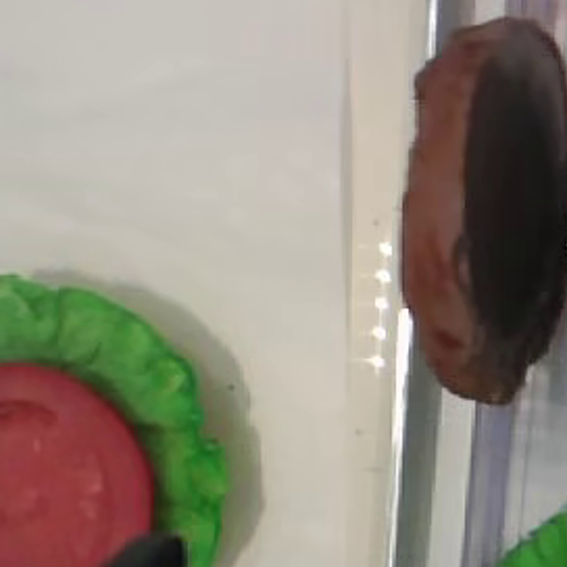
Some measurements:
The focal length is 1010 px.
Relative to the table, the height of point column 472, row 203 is 0.09 meters.
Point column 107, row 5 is 0.00 meters above the table.
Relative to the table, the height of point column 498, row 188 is 0.07 meters.
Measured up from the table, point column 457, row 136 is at 0.09 meters.
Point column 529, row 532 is 0.00 meters above the table.
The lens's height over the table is 0.29 meters.
